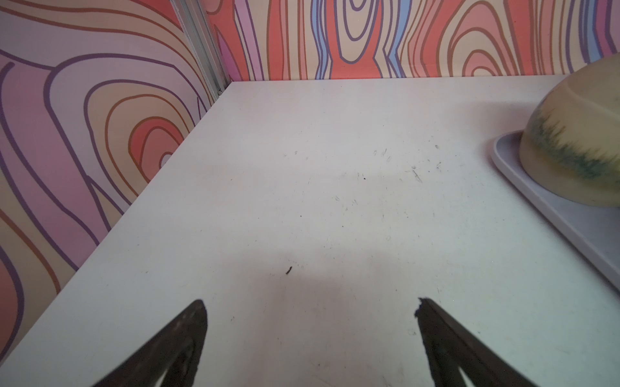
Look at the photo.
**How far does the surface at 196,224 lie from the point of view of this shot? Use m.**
0.217 meters

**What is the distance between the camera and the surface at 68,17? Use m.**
0.230 meters

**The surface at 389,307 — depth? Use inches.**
6.1 inches

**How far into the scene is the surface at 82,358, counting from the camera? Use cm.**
15.5 centimeters

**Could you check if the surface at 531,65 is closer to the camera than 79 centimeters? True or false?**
true

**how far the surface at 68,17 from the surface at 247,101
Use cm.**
20.3 centimeters

